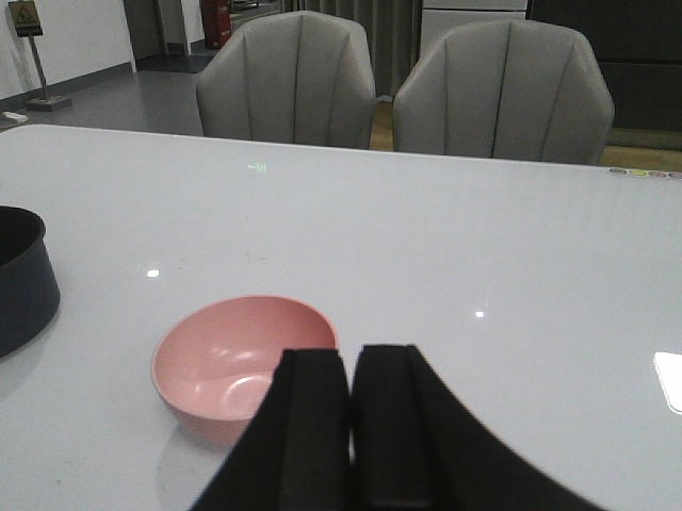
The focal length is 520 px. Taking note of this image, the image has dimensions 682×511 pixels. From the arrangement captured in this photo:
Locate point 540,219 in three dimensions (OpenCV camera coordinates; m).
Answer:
(0.262, -0.030, 0.680)

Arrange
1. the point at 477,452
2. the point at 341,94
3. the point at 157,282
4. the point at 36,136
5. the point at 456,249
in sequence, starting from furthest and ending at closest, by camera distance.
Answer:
the point at 341,94
the point at 36,136
the point at 456,249
the point at 157,282
the point at 477,452

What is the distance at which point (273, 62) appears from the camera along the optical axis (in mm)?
1373

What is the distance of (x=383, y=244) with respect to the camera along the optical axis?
629 millimetres

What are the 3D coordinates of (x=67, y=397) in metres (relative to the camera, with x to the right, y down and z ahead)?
(-0.215, 0.123, 0.422)

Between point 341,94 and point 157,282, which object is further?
point 341,94

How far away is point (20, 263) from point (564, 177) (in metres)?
0.712

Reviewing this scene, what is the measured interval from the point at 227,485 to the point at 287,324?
0.367m

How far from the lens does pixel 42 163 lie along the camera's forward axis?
88.2cm

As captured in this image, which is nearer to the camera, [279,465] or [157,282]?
[279,465]

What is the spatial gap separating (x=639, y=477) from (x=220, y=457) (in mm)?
284

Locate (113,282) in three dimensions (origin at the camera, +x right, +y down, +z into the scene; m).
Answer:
(-0.239, 0.042, 0.563)

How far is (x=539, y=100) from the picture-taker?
1186 mm

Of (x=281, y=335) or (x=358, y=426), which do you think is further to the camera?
(x=281, y=335)

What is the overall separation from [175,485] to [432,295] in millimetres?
296

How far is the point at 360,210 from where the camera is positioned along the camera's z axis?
714mm

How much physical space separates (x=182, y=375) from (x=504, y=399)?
0.251m

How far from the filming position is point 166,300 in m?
0.533

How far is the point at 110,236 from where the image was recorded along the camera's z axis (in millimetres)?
656

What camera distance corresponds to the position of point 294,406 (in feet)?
0.299

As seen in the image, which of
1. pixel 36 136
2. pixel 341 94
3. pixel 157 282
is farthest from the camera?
pixel 341 94

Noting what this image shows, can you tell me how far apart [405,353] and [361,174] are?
72.8 cm

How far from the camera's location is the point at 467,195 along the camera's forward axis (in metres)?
0.750
